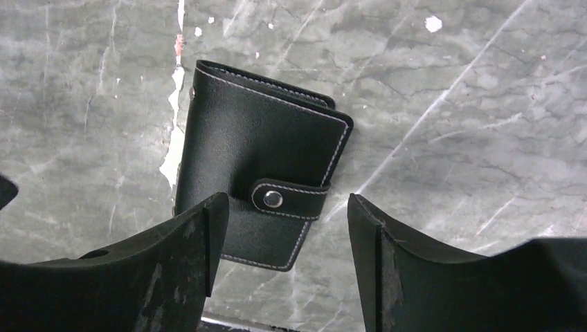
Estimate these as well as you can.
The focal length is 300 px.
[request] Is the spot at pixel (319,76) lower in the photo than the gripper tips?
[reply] no
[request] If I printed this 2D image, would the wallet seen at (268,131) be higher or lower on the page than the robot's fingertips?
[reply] higher
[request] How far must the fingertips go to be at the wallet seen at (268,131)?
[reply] about 36 mm
